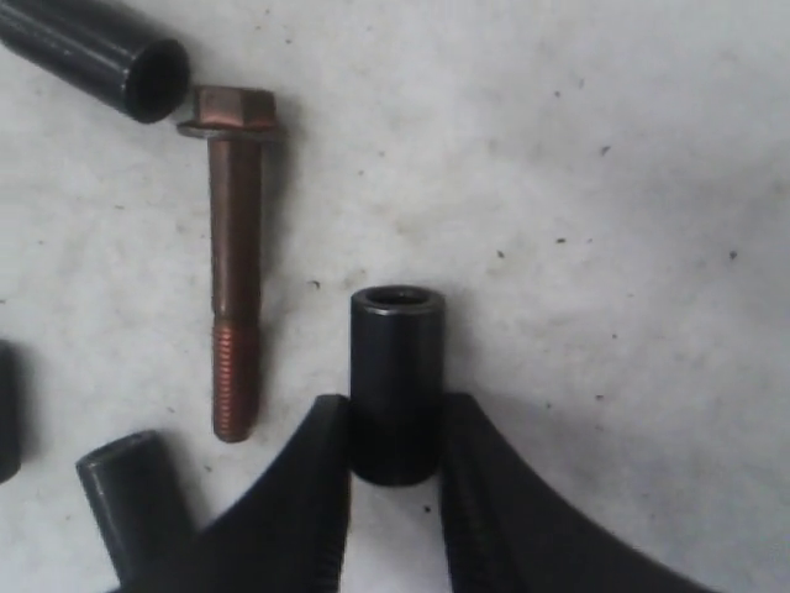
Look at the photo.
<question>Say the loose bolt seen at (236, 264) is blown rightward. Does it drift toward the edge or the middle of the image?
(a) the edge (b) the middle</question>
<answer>(b)</answer>
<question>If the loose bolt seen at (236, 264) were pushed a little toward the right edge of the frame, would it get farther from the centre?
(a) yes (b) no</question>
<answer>(b)</answer>
